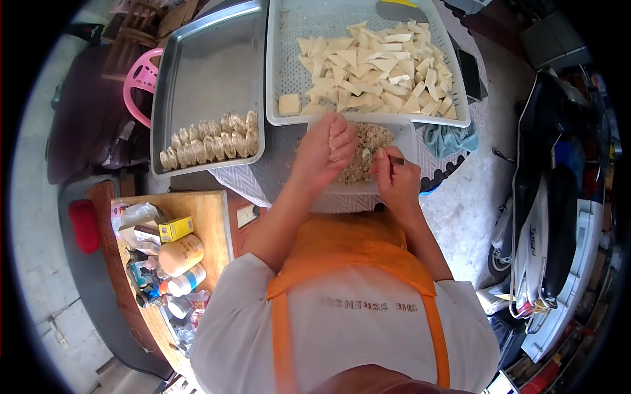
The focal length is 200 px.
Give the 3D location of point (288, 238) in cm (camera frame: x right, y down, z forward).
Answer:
(-5.1, 5.2, 33.3)

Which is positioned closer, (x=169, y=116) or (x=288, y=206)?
(x=288, y=206)

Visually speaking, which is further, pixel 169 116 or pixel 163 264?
pixel 163 264

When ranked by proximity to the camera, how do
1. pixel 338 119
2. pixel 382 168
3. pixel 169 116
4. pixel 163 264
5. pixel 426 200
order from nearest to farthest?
pixel 338 119 < pixel 382 168 < pixel 169 116 < pixel 163 264 < pixel 426 200

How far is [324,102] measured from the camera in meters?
0.394

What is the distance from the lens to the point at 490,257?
105.7 cm

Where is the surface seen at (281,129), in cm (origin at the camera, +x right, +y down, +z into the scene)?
(-8.3, -16.9, 41.3)

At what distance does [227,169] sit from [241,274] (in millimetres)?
258

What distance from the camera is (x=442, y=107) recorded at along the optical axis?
36.9 cm

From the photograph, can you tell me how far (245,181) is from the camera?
43.6 centimetres

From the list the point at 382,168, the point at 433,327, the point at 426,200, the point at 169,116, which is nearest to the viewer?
the point at 433,327

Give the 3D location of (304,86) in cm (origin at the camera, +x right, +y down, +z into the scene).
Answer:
(-3.2, -26.7, 38.9)

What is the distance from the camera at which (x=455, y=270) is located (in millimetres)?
1166

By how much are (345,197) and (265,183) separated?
181 millimetres

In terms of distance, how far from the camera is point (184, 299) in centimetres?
60.3

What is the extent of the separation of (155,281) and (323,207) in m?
0.655

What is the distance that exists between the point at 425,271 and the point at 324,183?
198 millimetres

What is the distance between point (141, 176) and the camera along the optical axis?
102.9 cm

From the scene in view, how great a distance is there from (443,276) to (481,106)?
476mm

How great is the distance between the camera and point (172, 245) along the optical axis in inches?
18.88

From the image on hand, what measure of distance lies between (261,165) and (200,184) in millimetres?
957

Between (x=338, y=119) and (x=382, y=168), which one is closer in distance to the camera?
(x=338, y=119)

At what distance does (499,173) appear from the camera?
991mm
